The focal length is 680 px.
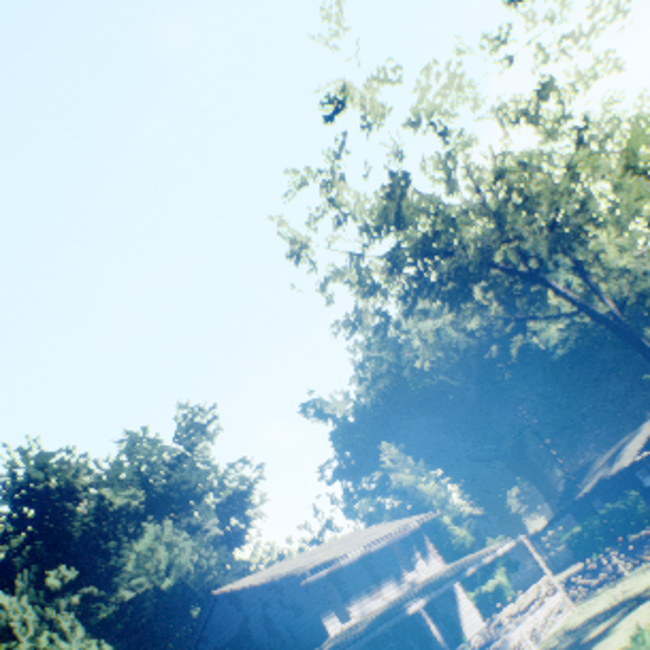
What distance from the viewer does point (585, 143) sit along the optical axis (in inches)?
993

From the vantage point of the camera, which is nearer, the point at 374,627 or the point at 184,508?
the point at 374,627

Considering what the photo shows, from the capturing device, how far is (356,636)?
23.1 meters

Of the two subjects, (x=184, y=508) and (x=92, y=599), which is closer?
(x=92, y=599)

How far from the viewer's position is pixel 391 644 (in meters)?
29.7

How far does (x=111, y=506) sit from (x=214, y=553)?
10.9 metres

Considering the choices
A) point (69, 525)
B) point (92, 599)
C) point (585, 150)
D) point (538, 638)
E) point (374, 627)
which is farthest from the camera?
point (69, 525)

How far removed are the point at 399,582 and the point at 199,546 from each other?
46.3 feet

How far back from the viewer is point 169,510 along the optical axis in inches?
2112

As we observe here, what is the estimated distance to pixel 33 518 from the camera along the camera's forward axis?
4988 cm

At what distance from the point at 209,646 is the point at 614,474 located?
39588 mm

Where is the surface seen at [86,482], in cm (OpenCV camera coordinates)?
(-1693, 1152, 4770)

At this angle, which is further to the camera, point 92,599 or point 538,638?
point 92,599

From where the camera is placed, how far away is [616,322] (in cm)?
2854

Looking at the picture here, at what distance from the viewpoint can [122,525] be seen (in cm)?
4690

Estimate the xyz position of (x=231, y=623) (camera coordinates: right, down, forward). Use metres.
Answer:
(-4.71, 15.06, 32.25)

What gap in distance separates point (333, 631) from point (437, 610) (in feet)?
24.1

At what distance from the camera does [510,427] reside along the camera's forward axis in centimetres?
7436

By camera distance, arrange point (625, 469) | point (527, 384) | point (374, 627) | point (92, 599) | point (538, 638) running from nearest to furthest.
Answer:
point (374, 627) → point (538, 638) → point (92, 599) → point (625, 469) → point (527, 384)

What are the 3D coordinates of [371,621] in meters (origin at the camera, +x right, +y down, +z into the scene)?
(1.88, 11.99, 25.74)

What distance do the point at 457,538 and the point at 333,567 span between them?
101ft

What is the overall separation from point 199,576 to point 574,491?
122 ft

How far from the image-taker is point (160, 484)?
49.3m
